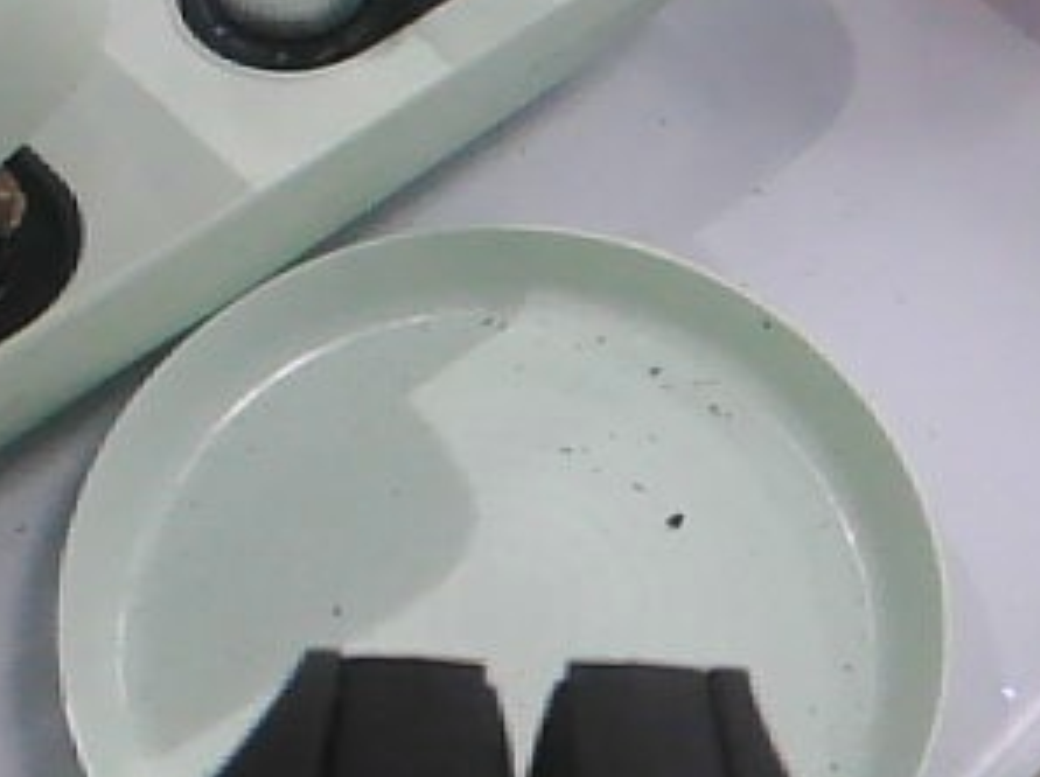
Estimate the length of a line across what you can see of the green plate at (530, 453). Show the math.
True span ≈ 18.3 cm
Edge pixels: (70, 528), (938, 558)
Apparent span = √((938 - 70)² + (558 - 528)²) = 869 px
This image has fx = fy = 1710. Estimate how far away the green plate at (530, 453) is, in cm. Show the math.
Distance = focal length × true span / apparent span = 1710 × 18.3 / 869 = 36.0 cm
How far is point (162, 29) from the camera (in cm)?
38.4
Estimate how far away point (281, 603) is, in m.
0.369
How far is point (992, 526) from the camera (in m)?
0.393
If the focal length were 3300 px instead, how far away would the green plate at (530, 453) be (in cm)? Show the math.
Distance = focal length × true span / apparent span = 3300 × 18.3 / 869 = 69.5 cm
